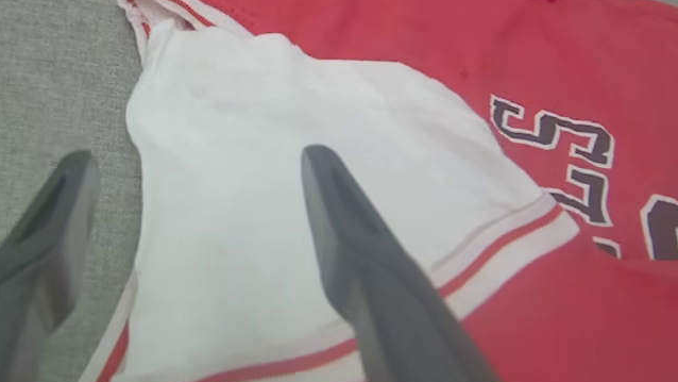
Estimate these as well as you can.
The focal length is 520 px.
Depth difference? the point at column 570, row 202 vs. the point at column 132, row 234. [cm]
=> 8cm
camera distance: the point at column 545, row 296 less than the point at column 204, row 303? Reply YES or NO.
=> NO
Quick one: depth of the point at column 166, row 137? [cm]
=> 17cm
Along the viewing direction, how far away is the point at column 132, row 88? [cm]
=> 18cm
Depth of the point at column 280, row 86 from the viewer? [cm]
=> 19cm
